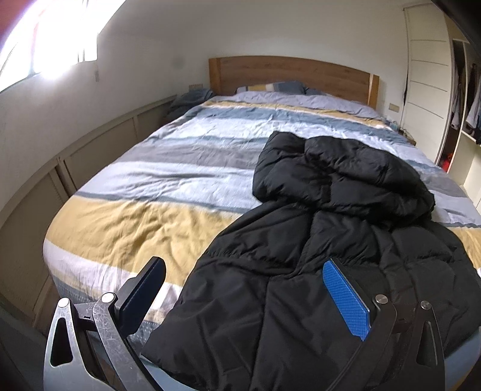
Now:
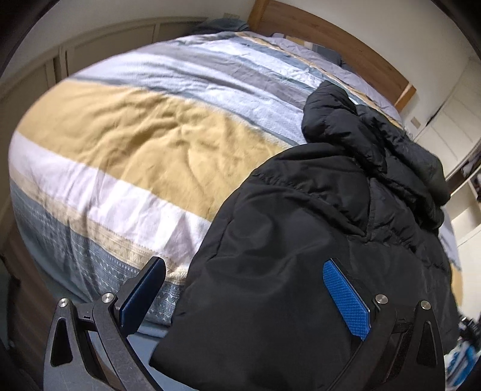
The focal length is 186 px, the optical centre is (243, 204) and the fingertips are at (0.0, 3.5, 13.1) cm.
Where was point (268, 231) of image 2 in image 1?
[203, 289]
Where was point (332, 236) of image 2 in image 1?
[246, 283]
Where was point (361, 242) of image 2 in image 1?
[285, 279]
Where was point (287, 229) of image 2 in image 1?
[217, 284]
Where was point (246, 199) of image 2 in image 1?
[195, 271]
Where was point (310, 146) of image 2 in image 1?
[251, 212]
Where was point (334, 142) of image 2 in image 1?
[278, 196]
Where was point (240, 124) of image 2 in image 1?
[201, 213]
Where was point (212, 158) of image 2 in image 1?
[186, 244]
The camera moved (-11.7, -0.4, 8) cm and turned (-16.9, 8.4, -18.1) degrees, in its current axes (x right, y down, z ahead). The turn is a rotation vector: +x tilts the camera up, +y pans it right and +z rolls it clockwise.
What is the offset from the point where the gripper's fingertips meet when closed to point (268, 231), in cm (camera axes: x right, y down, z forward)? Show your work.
Same point in image 1: (203, 289)
Lens distortion: too large to triangulate
Depth by eye: about 13.6 cm
Right of the camera = (x - centre x) * depth / focal length = (268 - 243) * 13.6 / 186 = 1.8 cm
Down from the camera = (y - centre y) * depth / focal length = (231 - 204) * 13.6 / 186 = 2.0 cm
Offset = (right, down, depth) - fingertips = (1.8, 2.0, 13.6) - (0.0, 3.5, 13.1) = (1.8, -1.5, 0.5) cm
Would the fingertips close on that exact spot? maybe
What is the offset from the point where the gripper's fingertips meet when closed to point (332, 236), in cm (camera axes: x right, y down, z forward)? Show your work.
Same point in image 1: (246, 283)
Lens distortion: too large to triangulate
Depth by eye: about 13.8 cm
Right of the camera: about 7.2 cm
Down from the camera: about 2.6 cm
Offset = (right, down, depth) - fingertips = (7.2, 2.6, 13.8) - (0.0, 3.5, 13.1) = (7.2, -0.9, 0.7) cm
Would the fingertips close on that exact spot? no
